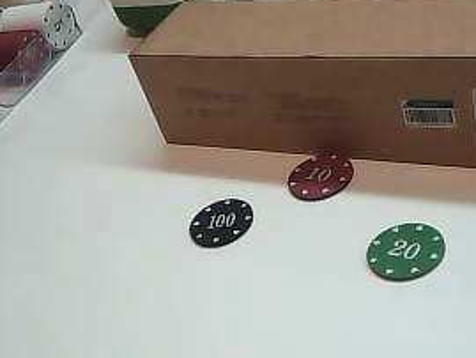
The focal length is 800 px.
Q: Which side of the green chip located at x=404, y=252, right or left in the camera view, faces away from the red chip located at x=324, y=174?
A: right
Q: Turn the image upside down: which of the red chip located at x=324, y=174 or the green chip located at x=404, y=252 would now appear higher?
A: the green chip
Q: Quick one: tapping the green chip located at x=404, y=252 to move it nearer the red chip located at x=324, y=174. left or right side, as seen in the image?
A: right
